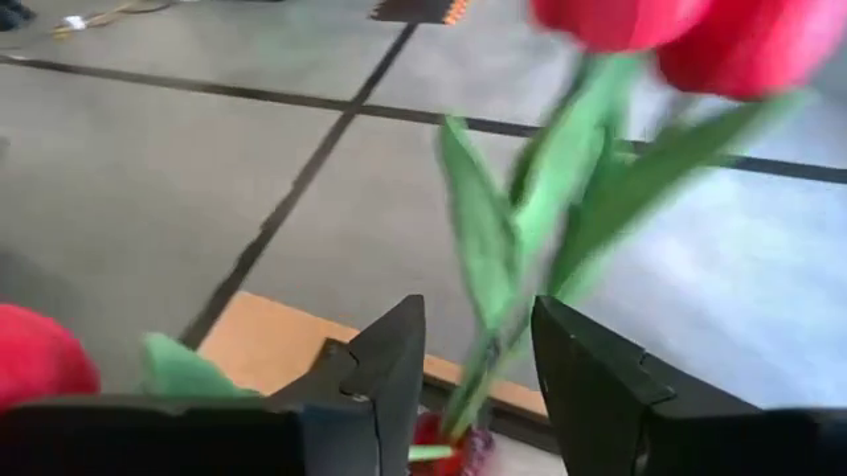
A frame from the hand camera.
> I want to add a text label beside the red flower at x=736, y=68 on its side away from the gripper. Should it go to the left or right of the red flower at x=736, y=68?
right
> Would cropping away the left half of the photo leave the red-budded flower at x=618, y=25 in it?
yes
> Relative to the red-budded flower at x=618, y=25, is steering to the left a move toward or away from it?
away from
